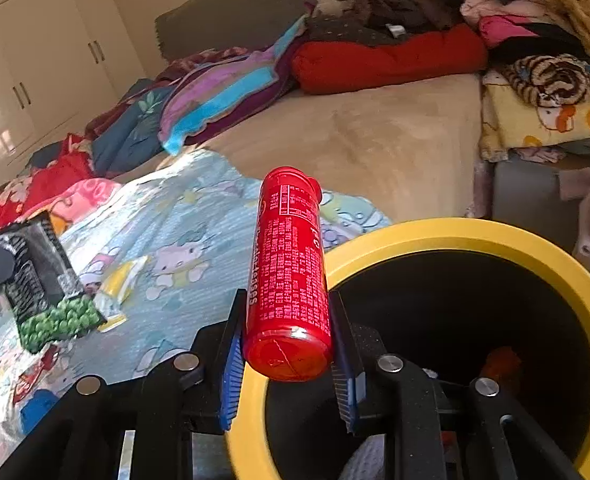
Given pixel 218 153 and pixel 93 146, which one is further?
pixel 93 146

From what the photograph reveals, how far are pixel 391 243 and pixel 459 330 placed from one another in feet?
0.402

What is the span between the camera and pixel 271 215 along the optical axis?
0.422 feet

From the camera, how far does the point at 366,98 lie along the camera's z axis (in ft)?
2.190

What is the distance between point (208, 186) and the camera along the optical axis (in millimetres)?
534

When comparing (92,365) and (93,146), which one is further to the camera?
(93,146)

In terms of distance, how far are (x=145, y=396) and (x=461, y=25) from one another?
897 millimetres

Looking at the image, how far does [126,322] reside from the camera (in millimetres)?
332

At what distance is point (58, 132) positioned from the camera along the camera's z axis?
2152 mm

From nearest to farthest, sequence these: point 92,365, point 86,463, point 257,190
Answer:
point 86,463
point 92,365
point 257,190

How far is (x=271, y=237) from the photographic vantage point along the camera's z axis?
4.68 inches

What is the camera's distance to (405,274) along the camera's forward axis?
27.6 centimetres

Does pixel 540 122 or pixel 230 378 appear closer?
pixel 230 378

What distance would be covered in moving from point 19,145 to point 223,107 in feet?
7.911

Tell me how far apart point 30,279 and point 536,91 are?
2.661 feet

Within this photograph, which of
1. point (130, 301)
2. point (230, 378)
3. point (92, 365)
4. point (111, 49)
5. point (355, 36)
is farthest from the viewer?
point (111, 49)

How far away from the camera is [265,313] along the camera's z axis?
0.093m

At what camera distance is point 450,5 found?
0.603 metres

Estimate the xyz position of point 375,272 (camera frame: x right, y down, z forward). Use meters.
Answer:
(0.070, 0.029, 0.276)

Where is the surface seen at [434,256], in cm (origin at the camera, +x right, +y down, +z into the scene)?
(12.0, 1.5, 26.3)

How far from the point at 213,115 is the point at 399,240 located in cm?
66.4

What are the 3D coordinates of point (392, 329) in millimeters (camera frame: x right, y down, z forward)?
(96, 90, 305)

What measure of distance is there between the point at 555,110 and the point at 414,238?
58.6cm
